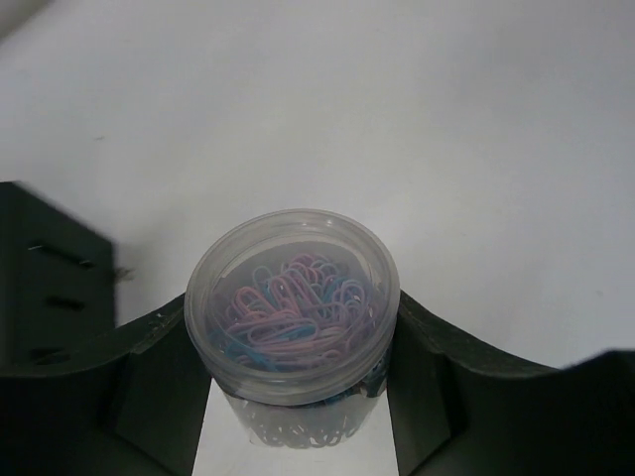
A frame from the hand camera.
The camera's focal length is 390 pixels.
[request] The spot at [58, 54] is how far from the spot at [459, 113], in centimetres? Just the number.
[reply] 41.2
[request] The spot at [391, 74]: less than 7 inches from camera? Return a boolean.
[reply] false
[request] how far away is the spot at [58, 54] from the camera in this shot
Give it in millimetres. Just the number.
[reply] 388
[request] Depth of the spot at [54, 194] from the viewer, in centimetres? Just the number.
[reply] 34.9
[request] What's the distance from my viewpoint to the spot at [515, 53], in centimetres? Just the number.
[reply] 41.4
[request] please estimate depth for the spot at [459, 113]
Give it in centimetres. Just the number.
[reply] 39.1
